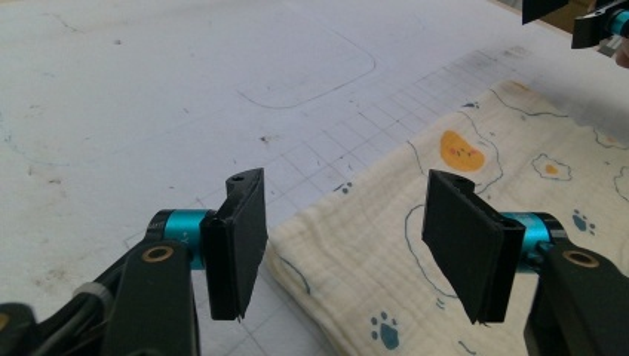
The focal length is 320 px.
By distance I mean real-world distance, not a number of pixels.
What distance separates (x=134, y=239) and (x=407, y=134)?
190 mm

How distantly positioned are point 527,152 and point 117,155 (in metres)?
0.291

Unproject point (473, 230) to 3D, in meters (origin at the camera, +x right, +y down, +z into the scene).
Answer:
(0.038, 0.013, 0.077)

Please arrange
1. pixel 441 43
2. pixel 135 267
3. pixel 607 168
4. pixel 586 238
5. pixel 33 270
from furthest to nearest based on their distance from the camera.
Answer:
1. pixel 441 43
2. pixel 607 168
3. pixel 586 238
4. pixel 33 270
5. pixel 135 267

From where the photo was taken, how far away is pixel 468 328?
0.153m

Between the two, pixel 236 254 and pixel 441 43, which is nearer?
pixel 236 254

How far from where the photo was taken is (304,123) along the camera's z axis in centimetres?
23.0

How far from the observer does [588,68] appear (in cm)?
39.3

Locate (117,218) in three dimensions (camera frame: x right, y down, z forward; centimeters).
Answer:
(-9.7, 2.0, 15.7)

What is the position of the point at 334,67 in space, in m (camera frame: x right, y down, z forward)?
(0.018, -0.099, 0.288)

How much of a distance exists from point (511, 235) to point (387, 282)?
3.94 inches

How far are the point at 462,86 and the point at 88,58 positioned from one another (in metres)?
0.316

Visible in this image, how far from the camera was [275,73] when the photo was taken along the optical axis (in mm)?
264

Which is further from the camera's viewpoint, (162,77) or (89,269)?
(162,77)

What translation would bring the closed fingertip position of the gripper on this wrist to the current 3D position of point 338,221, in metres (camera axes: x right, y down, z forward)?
(0.003, 0.016, 0.060)

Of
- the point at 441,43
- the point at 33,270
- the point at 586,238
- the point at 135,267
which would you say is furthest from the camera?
the point at 441,43

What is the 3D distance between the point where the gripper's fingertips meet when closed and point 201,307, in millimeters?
80

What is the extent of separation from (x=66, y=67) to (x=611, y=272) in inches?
11.71

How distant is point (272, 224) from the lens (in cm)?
17.1

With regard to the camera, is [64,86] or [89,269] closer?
[89,269]

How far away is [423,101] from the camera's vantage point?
0.908ft

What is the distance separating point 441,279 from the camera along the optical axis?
16.7 centimetres

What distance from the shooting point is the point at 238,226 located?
0.243 feet

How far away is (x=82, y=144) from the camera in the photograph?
183mm

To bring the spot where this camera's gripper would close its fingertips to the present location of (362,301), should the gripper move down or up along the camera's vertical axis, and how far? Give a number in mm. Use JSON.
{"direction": "down", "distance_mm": 51}

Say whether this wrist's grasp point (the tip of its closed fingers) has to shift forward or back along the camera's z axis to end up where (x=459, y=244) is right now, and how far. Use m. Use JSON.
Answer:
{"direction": "back", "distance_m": 0.031}

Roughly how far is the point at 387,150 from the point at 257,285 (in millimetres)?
131
